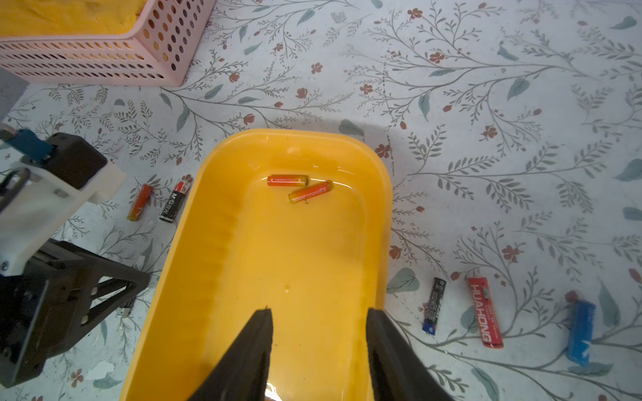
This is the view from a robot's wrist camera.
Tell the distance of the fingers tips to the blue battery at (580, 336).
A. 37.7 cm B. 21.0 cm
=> B.
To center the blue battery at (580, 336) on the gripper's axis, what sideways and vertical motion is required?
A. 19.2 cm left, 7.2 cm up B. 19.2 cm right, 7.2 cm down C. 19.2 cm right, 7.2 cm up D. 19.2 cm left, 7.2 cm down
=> B.
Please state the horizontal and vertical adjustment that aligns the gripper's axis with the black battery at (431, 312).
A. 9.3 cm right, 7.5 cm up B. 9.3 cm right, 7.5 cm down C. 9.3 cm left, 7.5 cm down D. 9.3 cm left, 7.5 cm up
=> B.
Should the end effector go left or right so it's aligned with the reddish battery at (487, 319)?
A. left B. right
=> B.
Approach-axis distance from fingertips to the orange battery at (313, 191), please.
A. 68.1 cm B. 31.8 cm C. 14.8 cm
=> C.
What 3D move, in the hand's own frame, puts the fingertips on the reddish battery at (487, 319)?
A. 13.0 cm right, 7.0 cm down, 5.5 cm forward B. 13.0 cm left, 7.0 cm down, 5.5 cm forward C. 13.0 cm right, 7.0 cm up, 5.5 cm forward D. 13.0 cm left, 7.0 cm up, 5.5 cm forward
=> A.
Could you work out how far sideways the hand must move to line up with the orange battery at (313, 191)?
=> 0.7 cm left
